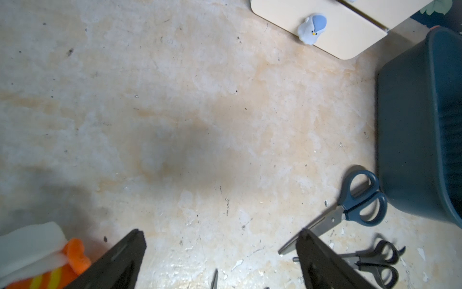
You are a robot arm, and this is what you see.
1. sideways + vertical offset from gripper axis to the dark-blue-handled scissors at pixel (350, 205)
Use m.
right: 0.158, down: 0.065
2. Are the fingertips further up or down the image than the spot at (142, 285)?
up
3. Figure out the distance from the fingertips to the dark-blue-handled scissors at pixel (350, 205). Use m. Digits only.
0.191
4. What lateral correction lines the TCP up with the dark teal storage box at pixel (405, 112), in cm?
right: 23.3
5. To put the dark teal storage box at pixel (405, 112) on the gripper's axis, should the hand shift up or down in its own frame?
up
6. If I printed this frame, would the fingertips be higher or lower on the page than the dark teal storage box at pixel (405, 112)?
lower
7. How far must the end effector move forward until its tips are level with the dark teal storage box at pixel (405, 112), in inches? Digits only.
5.5
